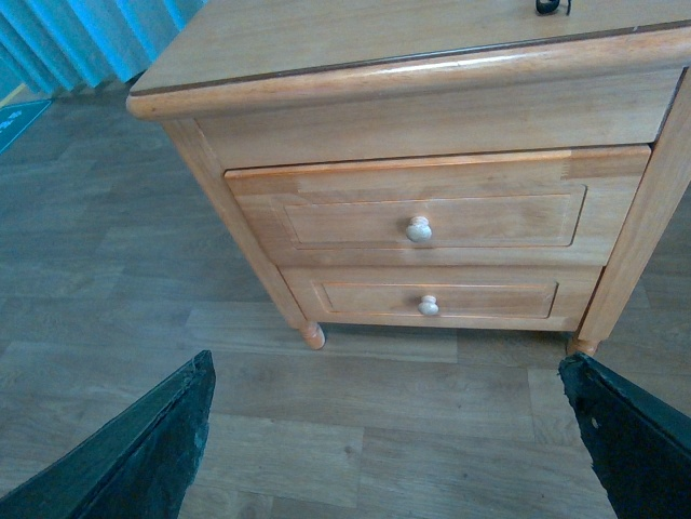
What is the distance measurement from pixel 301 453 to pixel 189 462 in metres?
0.607

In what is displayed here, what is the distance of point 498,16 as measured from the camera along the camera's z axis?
31.6cm

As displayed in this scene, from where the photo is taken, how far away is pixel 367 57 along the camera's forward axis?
31.8 centimetres

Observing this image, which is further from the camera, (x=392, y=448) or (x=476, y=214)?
(x=392, y=448)

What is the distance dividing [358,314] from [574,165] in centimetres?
34.7

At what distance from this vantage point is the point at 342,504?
1.935 feet

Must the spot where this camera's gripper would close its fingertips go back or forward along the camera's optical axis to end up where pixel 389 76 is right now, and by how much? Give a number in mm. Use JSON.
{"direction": "forward", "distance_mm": 210}

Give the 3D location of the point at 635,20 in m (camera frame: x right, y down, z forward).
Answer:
(0.185, -0.157, 0.272)

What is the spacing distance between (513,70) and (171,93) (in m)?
0.272

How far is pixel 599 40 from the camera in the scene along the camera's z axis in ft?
0.899

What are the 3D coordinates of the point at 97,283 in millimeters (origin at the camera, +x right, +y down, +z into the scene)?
(-572, 42, 983)

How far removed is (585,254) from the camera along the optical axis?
0.430m

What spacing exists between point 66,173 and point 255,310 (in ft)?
3.113

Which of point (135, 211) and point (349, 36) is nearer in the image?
point (349, 36)

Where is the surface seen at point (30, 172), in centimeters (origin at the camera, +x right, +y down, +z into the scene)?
(-104.1, -30.7, 140.4)

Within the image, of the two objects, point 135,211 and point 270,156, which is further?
point 135,211

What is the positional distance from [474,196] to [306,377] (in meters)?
0.451

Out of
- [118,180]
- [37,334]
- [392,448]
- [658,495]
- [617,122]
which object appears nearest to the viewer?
[658,495]

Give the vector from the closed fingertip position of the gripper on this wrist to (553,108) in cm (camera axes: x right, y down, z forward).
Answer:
(14.7, -13.9, 21.8)

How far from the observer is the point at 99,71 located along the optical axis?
66.09 inches

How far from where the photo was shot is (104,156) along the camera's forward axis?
1.349m

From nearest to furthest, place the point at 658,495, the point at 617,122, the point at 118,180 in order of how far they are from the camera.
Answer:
the point at 658,495 < the point at 617,122 < the point at 118,180

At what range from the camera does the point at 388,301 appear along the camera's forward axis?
1.872 feet

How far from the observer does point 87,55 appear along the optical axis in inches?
63.75

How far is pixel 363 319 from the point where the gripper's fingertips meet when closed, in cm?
52.8

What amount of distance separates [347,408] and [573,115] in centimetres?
51.6

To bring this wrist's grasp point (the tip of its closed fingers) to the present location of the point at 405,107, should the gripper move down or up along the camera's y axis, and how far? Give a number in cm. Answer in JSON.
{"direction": "up", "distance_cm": 14.7}
